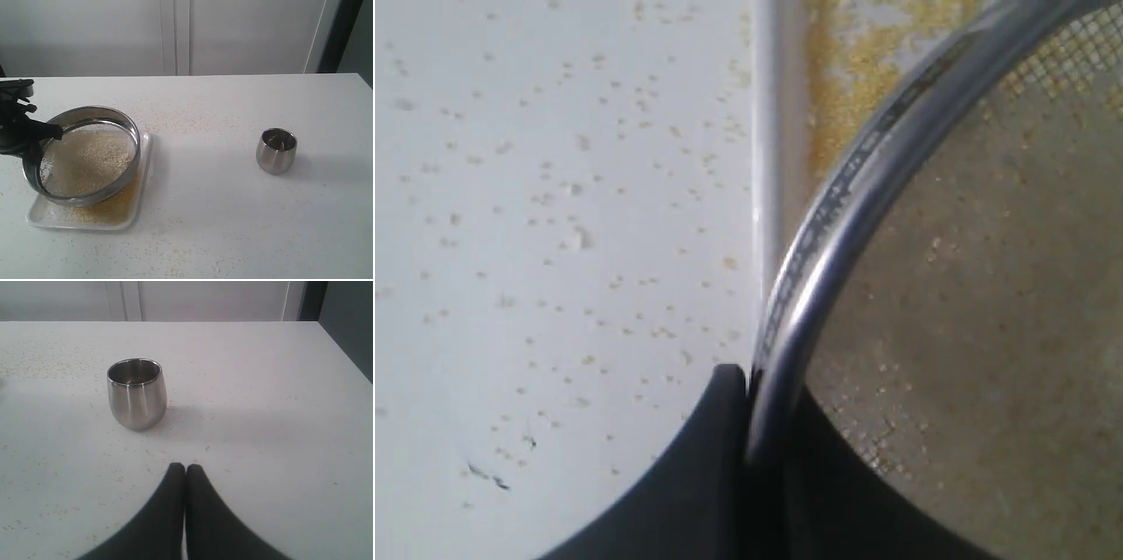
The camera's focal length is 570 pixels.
- depth reading for point (765, 387): 9cm
- point (511, 510) to point (708, 198) straight line: 12cm
- closer to viewer point (511, 510) vs point (915, 532): point (915, 532)
- point (640, 461) camera range: 19cm
- depth to point (531, 374): 18cm
- point (814, 166) depth from viewpoint: 18cm
- point (708, 198) camera distance: 18cm
